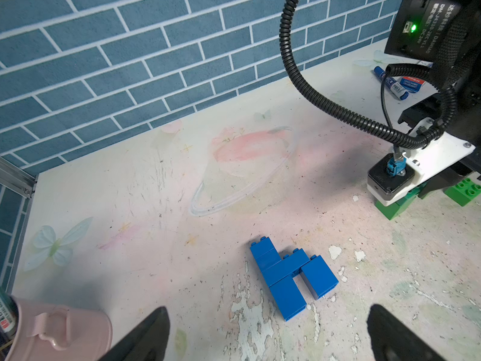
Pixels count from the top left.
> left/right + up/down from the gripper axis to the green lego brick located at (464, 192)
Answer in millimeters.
right by 298; down by 50
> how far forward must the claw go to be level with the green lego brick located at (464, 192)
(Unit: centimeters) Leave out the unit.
21.3
